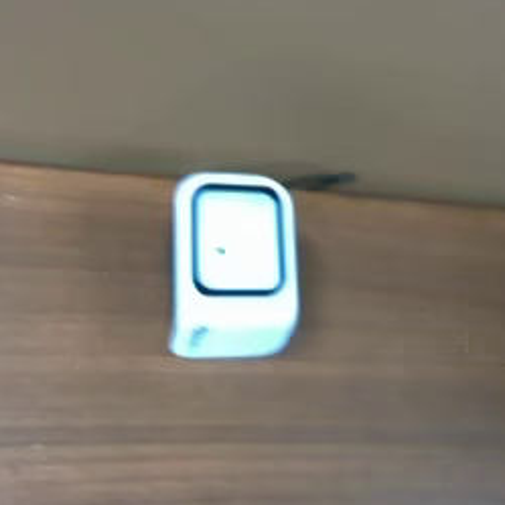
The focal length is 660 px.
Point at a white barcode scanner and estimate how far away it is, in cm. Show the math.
Location: (234, 213)
Edges: (235, 173), (235, 357)
Size in pixels = 357 - 173 = 184 px
True size: about 14.1 cm
Depth = focal length * true size / size in pixels = 660 * 14.1 / 184 = 50.6 cm
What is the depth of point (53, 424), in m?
0.462
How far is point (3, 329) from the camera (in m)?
0.490
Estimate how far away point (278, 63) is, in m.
0.508
